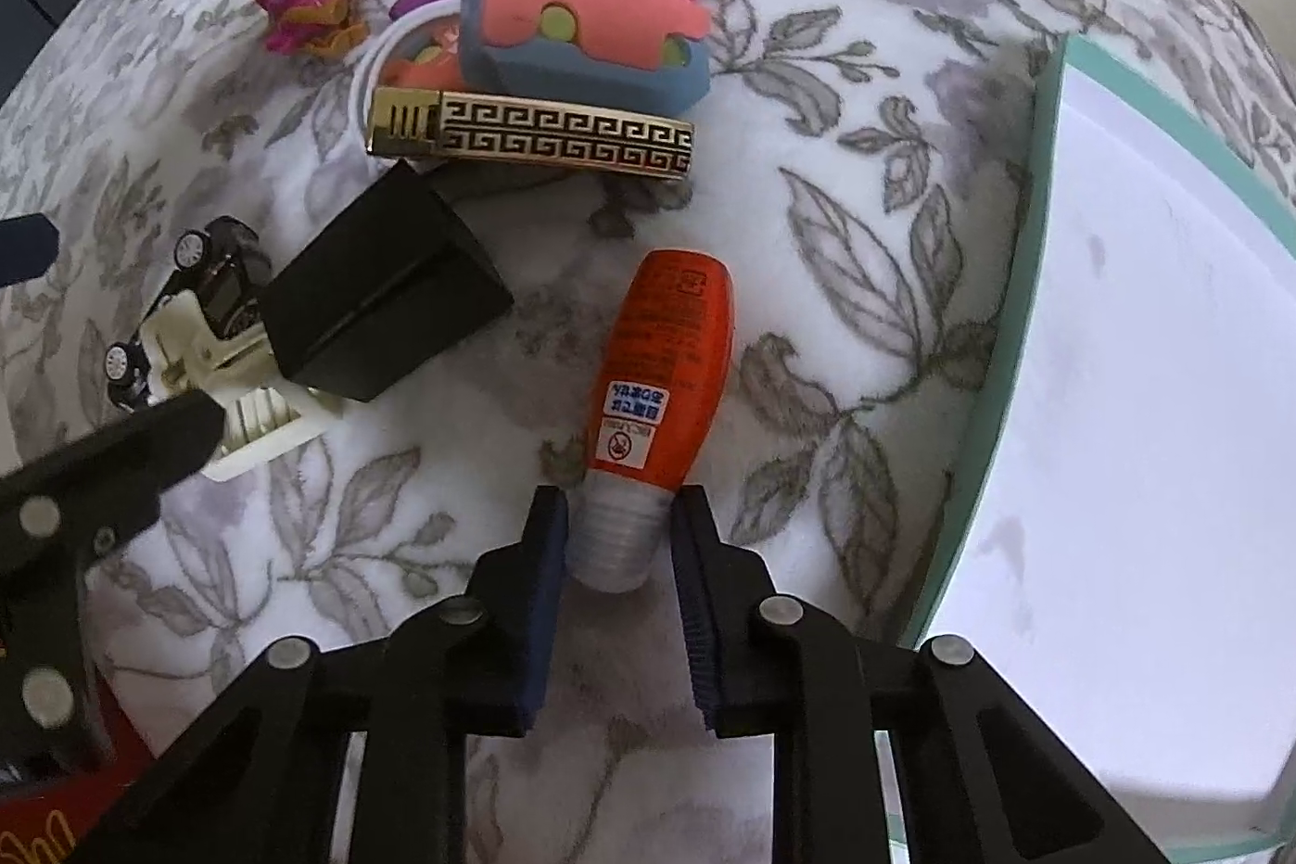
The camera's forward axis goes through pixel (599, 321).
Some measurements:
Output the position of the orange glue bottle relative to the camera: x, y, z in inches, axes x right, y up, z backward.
(0.4, -0.1, -4.5)
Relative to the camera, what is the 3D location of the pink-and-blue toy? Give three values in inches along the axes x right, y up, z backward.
(-0.3, 3.0, -4.9)
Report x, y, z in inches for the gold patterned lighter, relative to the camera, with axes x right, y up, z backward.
(-0.7, 1.9, -4.8)
